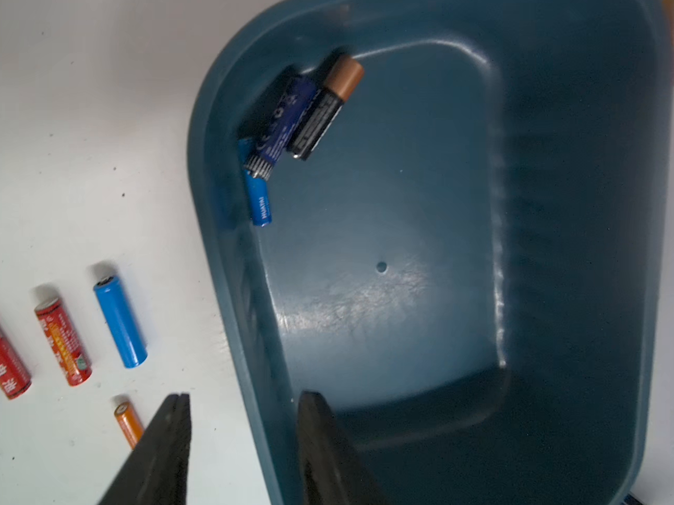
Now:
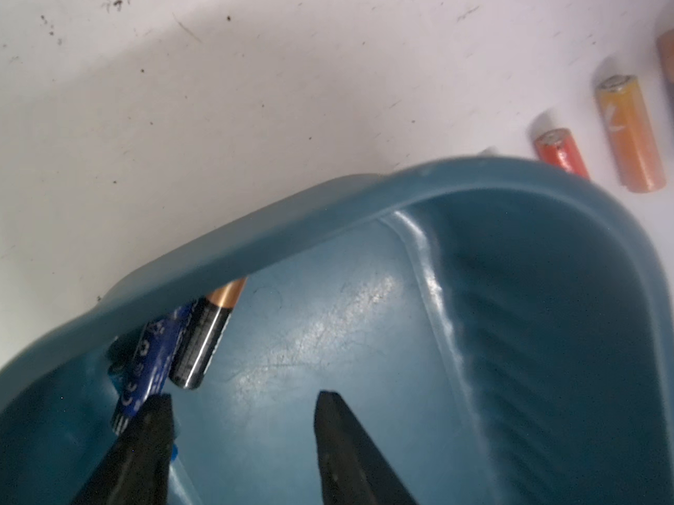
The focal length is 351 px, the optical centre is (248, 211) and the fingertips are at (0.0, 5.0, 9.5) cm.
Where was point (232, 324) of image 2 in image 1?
[341, 115]
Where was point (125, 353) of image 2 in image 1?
[258, 122]
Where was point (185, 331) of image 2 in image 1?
[307, 112]
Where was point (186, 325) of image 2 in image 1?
[309, 107]
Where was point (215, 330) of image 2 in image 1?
[329, 114]
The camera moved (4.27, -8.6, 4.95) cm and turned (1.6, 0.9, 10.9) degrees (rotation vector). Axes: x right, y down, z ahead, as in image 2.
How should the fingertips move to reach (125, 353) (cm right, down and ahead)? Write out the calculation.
Match in image 1: (258, 122)
Lens distortion: small
Corrected for the turn = (258, 122) rotated by (-1.6, -0.9, -10.9) degrees = (236, 133)
Shift in y = 133 - 353 = -220 px
Pixels from centre = 133 - 211 = -78 px
Depth = (focal length * move down - pixels from centre * move ahead) / shift = (351 * (-8.6) - (-78) * 4.95) / (-220) = (-3018.6 - (-386.1)) / (-220) = -2632.5 / (-220) = 12.0 cm
Right of the camera: about -4.2 cm
Down from the camera: about 4.5 cm
From the fingertips = (right, down, depth) - fingertips = (-4.2, 4.5, 12.0) - (0.0, 5.0, 9.5) = (-4.2, -0.5, 2.5) cm
Between the fingers? no
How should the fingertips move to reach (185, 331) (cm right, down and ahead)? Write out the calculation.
Match in image 1: (307, 112)
Lens distortion: small
Corrected for the turn = (307, 112) rotated by (-1.6, -0.9, -10.9) degrees = (282, 114)
Shift in y = 114 - 331 = -217 px
Pixels from centre = 114 - 211 = -97 px
Depth = (focal length * move down - pixels from centre * move ahead) / shift = (351 * (-8.6) - (-97) * 4.95) / (-217) = (-3018.6 - (-480.15)) / (-217) = -2538.45 / (-217) = 11.7 cm
Right of the camera: about -2.1 cm
Down from the camera: about 3.8 cm
From the fingertips = (right, down, depth) - fingertips = (-2.1, 3.8, 11.7) - (0.0, 5.0, 9.5) = (-2.1, -1.2, 2.2) cm
Between the fingers? no
